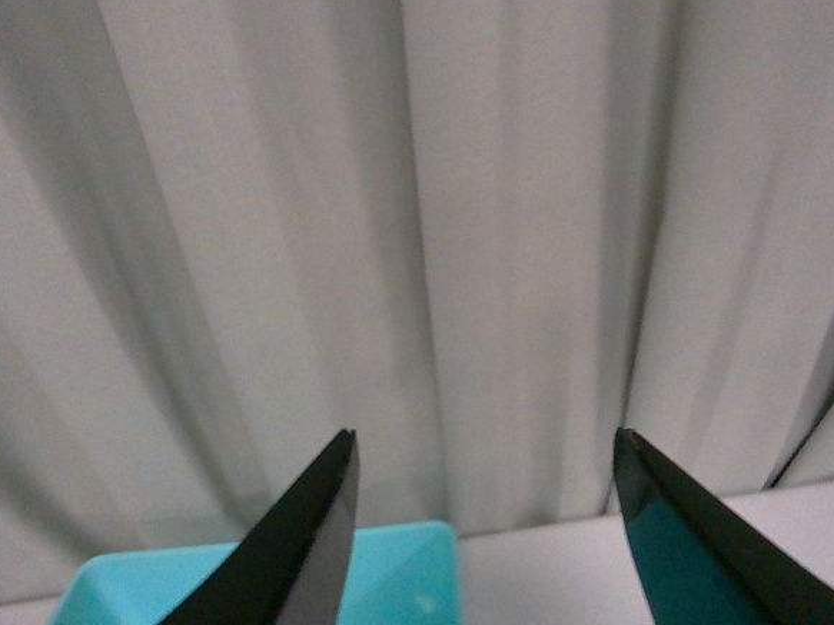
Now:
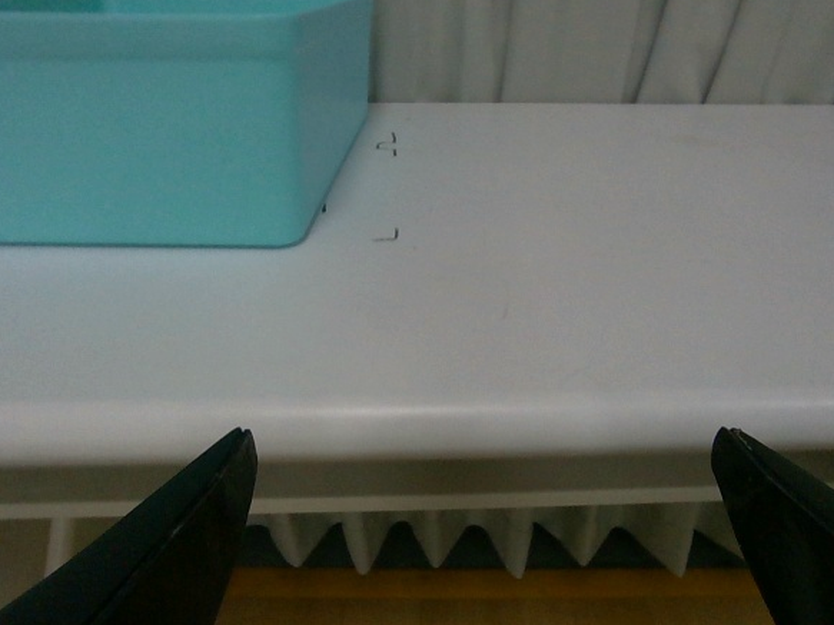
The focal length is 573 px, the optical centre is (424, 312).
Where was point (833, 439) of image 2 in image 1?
out of view
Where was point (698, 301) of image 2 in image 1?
out of view
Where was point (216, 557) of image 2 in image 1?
on the gripper
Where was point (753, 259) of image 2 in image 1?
out of view
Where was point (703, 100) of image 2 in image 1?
hidden
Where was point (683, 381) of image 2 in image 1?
out of view
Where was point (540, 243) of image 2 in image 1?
hidden
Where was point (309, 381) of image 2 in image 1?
out of view
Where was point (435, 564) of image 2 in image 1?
out of view
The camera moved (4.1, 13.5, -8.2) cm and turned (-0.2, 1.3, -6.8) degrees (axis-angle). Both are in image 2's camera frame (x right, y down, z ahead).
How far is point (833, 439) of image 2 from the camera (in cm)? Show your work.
Match in image 1: out of view, so can't triangulate
Estimated depth ≈ 22.7 cm
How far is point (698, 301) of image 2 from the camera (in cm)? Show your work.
Match in image 1: out of view, so can't triangulate
Estimated depth ≈ 29.0 cm
